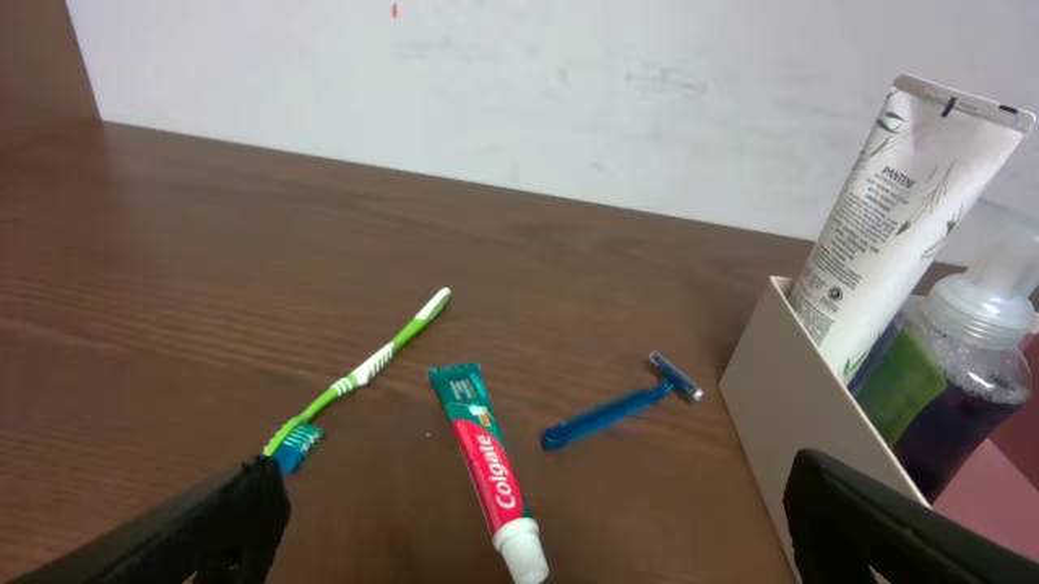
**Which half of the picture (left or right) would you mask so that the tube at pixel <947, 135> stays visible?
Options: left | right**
left

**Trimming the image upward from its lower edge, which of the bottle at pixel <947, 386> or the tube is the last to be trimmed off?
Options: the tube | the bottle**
the tube

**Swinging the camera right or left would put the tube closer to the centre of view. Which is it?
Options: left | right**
right

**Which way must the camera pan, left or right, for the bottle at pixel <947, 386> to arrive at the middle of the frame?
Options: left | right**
right

